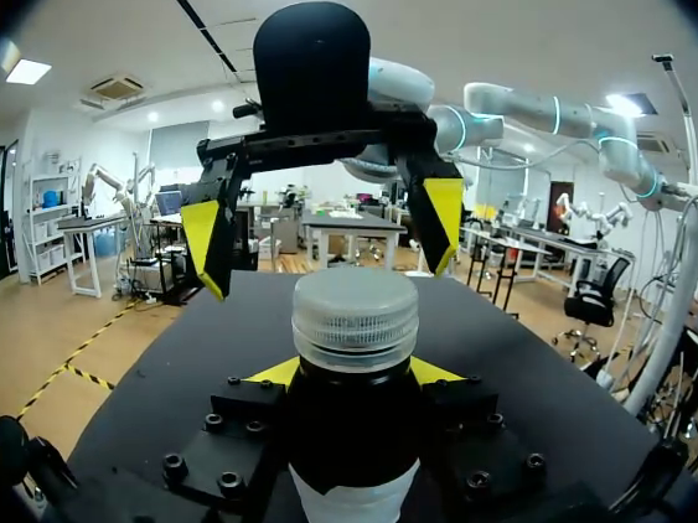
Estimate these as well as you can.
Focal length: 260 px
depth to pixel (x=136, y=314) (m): 1.727
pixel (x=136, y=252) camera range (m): 2.164
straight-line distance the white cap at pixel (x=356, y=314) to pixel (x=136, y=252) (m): 3.108
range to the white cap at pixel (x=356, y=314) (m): 0.072
